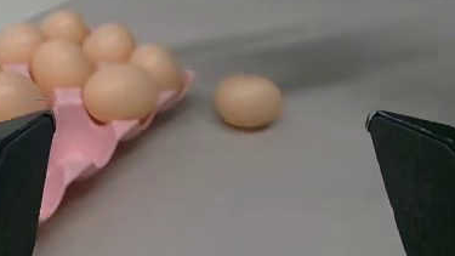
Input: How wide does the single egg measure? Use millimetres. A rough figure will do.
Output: I'd say 48 mm.
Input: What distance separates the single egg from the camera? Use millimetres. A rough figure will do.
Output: I'd estimate 325 mm.
